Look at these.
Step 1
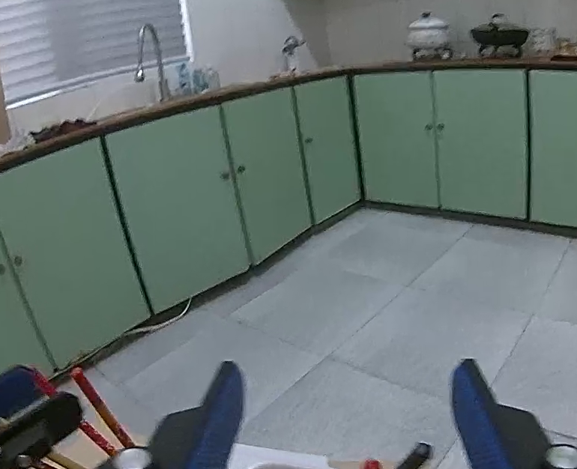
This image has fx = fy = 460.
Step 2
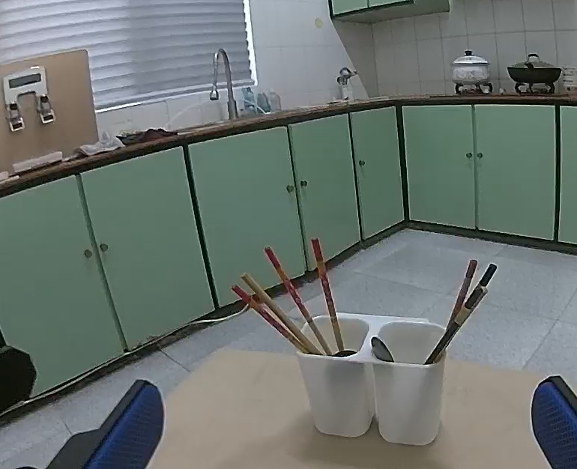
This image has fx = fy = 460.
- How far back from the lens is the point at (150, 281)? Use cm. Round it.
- Roughly 168 cm.
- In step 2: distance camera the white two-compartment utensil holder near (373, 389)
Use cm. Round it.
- Roughly 44 cm.
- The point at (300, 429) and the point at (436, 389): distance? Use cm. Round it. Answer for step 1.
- Roughly 38 cm.
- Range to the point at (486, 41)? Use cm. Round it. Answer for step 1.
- Roughly 192 cm.
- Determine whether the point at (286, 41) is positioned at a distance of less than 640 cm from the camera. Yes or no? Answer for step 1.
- Yes.
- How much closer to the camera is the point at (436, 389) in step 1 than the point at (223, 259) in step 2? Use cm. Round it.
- 74 cm.
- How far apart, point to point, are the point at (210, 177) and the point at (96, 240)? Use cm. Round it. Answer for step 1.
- Roughly 51 cm.
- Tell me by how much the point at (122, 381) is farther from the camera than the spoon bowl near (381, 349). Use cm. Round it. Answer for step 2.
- Roughly 114 cm.
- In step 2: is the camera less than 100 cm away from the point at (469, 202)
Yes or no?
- No.
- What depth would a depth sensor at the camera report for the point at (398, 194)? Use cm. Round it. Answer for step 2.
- Roughly 265 cm.
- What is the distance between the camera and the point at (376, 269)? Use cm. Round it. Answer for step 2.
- Roughly 221 cm.
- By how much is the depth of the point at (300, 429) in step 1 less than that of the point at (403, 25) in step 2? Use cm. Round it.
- 183 cm.
